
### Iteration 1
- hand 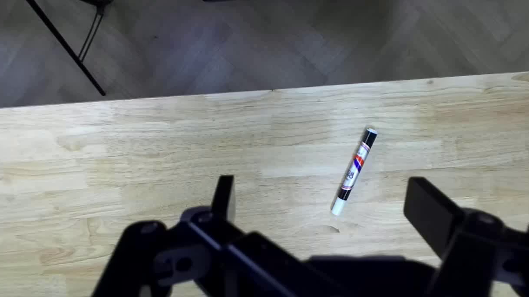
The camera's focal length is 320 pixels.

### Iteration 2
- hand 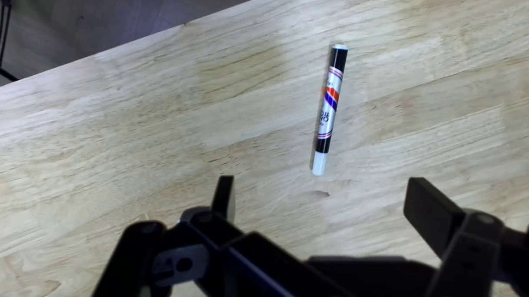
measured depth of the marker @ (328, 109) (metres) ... 0.348
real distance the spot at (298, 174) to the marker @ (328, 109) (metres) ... 0.089
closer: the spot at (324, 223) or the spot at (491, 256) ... spot at (491, 256)
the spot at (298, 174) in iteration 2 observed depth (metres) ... 0.386
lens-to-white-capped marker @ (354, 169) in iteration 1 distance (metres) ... 0.490
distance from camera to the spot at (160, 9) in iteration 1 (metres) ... 1.122
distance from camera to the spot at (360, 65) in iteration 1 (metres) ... 1.158
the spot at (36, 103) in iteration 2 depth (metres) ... 0.348
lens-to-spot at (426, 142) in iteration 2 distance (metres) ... 0.381
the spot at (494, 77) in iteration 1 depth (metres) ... 0.467
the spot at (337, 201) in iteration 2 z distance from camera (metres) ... 0.401
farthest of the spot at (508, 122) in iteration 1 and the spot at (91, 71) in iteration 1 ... spot at (91, 71) in iteration 1
